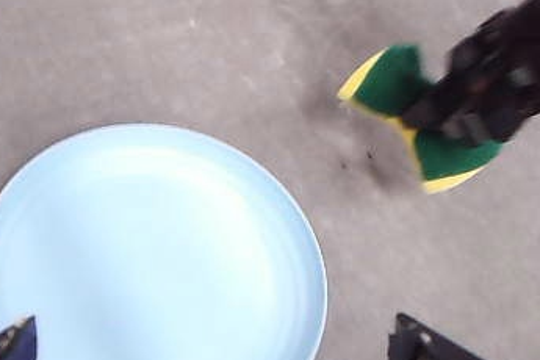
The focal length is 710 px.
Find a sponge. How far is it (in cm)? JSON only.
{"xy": [387, 85], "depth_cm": 47.6}
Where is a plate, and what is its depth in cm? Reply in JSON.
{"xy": [165, 265], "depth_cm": 43.0}
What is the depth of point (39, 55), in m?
0.500
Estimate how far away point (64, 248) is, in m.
0.420
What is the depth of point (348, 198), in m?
0.499
